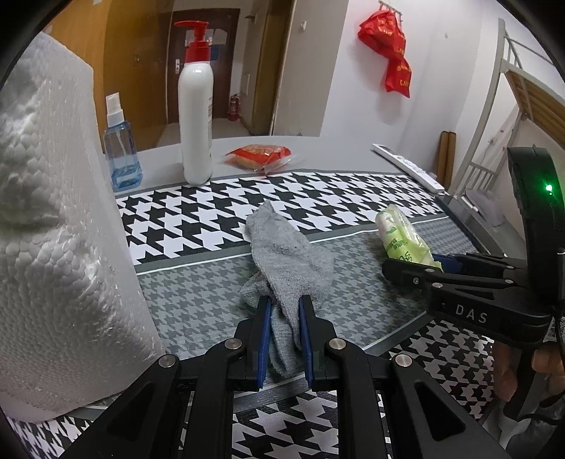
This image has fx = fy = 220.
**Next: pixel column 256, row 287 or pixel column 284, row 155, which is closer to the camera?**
Pixel column 256, row 287 is the nearer one.

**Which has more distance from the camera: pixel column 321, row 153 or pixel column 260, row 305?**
Looks like pixel column 321, row 153.

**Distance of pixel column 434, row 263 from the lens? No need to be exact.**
I'd say 0.15 metres.

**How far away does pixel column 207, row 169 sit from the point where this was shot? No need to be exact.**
That's 0.24 metres.

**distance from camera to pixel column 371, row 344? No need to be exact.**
It's 0.13 metres away.

